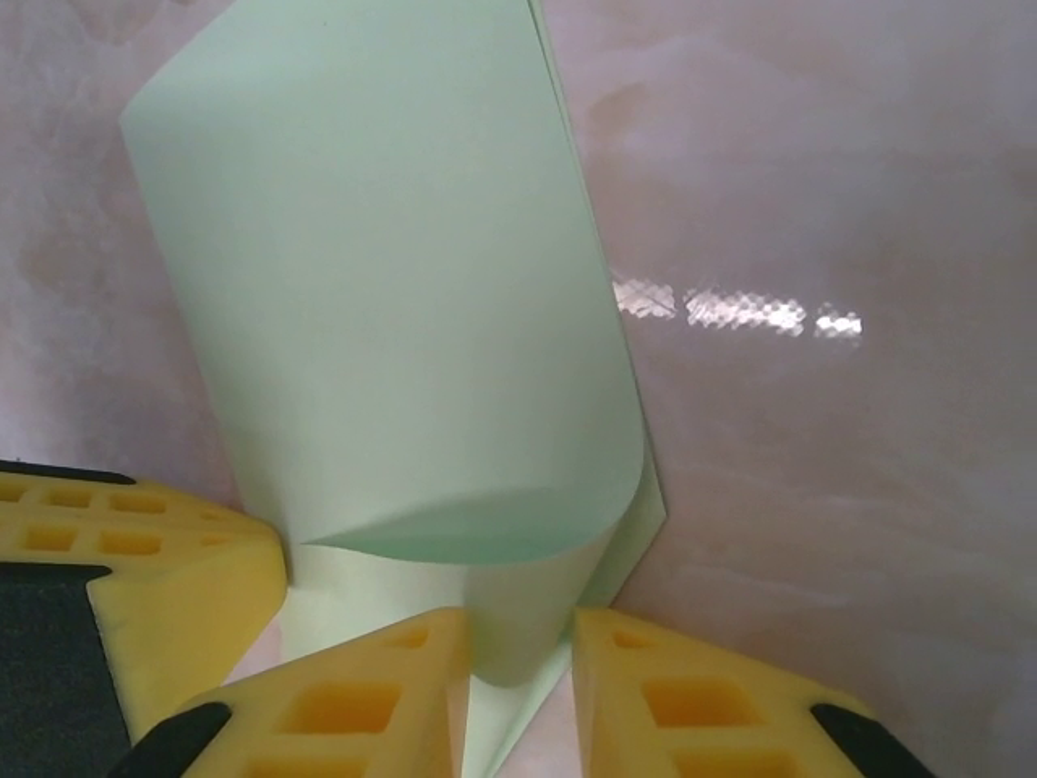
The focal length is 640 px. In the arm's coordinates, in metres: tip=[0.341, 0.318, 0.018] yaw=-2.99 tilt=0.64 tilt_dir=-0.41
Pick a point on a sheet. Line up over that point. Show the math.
Sheet: at (389, 292)
Spot straight below the gripper: (547, 617)
Offset right in the picture ≈ -0.029 m
Offset up in the picture ≈ 0.051 m
Picture right, in the arm's axes = (cos(yaw), sin(yaw)) = (cos(-2.99), sin(-2.99)) = (-0.989, -0.151)
Picture up, in the arm's axes = (-sin(yaw), cos(yaw)) = (0.151, -0.989)
Move = offset right * picture right + offset up * picture up = -0.029 * (-0.989, -0.151) + 0.051 * (0.151, -0.989) = (0.036, -0.046) m
Target = tip + move = (0.341, 0.318) + (0.036, -0.046) = (0.377, 0.272) m
Length of the move = sqrt(0.036^2 + (-0.046)^2) = 0.058 m
Already lined up (within 0.02 m)? 0.058 >= 0.02, so no
